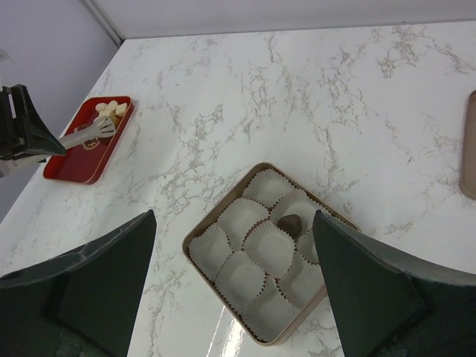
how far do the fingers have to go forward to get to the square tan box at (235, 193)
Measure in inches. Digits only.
7.6
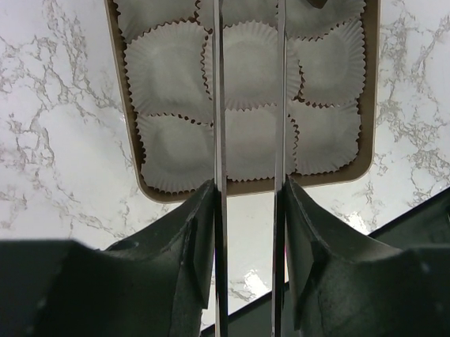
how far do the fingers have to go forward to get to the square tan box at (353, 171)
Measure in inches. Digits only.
2.8
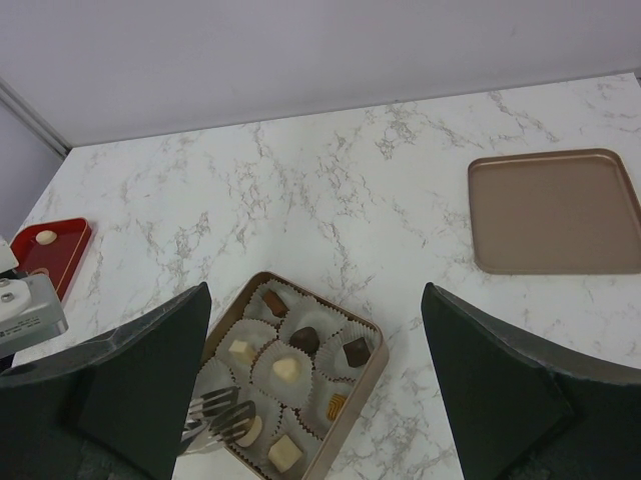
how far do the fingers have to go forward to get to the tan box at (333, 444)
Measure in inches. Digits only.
0.6
